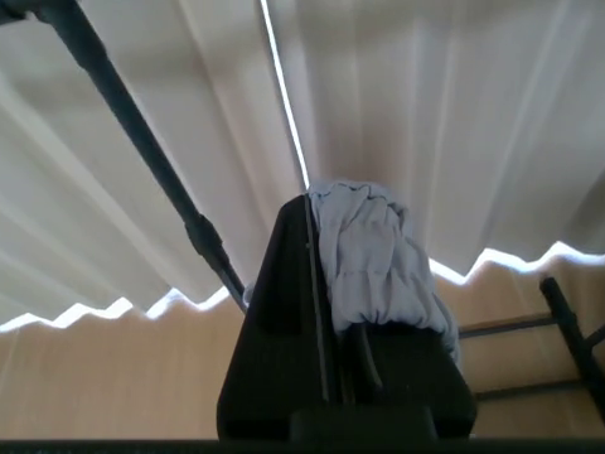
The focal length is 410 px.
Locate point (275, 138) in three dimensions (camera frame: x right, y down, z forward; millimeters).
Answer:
(-48, -154, 705)

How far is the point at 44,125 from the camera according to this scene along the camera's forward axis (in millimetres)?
642

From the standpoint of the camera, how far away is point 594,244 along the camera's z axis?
1124mm

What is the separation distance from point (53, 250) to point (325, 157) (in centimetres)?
71.2

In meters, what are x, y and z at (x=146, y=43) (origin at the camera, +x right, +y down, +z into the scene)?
(-0.215, -0.253, 0.557)

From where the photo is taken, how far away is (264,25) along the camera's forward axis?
53.0 centimetres

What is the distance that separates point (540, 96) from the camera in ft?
2.301

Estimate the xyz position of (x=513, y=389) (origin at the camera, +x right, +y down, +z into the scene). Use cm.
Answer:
(53.0, 40.8, 105.2)

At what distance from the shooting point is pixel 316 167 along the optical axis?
30.28 inches

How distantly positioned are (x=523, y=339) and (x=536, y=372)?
0.281 feet

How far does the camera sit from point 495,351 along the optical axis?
110.9cm

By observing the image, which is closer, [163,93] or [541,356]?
[163,93]

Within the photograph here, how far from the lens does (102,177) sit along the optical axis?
2.502 feet

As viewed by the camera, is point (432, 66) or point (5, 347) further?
point (5, 347)

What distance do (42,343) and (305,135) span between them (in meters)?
1.207

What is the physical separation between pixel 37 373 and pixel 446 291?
1302mm

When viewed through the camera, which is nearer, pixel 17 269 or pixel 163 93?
pixel 163 93

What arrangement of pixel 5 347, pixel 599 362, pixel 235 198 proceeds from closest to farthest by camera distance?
1. pixel 235 198
2. pixel 599 362
3. pixel 5 347

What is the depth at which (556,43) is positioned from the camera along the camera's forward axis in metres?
0.609

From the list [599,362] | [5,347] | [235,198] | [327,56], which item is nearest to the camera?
[327,56]

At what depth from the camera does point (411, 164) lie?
78.5 centimetres

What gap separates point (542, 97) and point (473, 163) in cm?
16.2

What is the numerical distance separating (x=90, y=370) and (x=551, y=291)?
1381 mm
